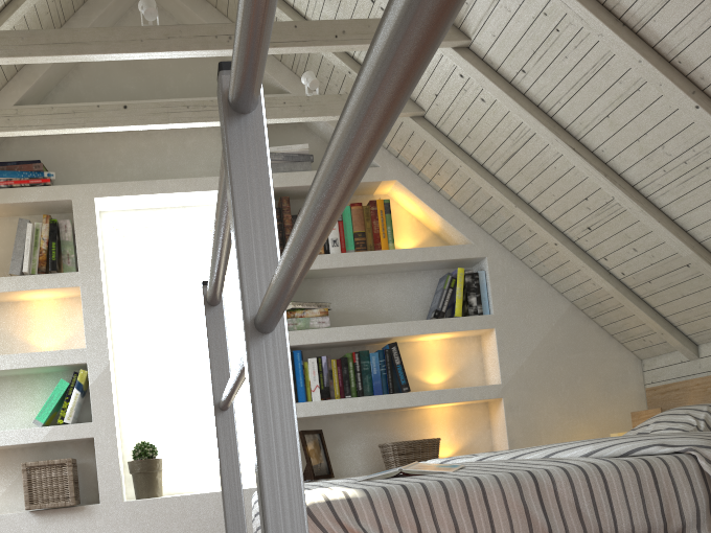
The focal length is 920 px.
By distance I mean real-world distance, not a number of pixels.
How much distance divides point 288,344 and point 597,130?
8.84 feet

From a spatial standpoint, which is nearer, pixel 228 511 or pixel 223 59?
pixel 228 511

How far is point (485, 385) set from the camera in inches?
173

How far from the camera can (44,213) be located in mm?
4183

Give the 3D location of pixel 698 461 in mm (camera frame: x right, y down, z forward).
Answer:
(857, 484, 2281)

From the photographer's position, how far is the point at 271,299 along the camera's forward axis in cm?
57

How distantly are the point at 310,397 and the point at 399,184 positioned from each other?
1065 millimetres

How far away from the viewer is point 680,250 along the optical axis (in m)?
3.34

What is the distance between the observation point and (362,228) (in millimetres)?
4278

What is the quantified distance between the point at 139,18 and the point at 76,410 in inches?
73.2

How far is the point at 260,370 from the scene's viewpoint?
67 centimetres

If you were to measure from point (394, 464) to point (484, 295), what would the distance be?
0.90 meters

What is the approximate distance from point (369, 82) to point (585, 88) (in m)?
2.93

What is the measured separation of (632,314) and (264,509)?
11.9 feet

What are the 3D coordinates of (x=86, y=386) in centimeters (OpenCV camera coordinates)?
(-119, 52, 398)

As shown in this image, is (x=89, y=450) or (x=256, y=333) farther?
(x=89, y=450)

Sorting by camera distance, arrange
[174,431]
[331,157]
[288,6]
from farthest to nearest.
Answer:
[174,431] → [288,6] → [331,157]

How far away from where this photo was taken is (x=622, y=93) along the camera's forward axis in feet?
9.73

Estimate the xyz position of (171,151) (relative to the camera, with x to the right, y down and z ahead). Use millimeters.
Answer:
(-851, -527, 4371)

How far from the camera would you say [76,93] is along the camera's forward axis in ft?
14.3

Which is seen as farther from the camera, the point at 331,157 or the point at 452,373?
the point at 452,373

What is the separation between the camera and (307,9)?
382 centimetres

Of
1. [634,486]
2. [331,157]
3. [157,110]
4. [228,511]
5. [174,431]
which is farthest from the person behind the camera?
[174,431]
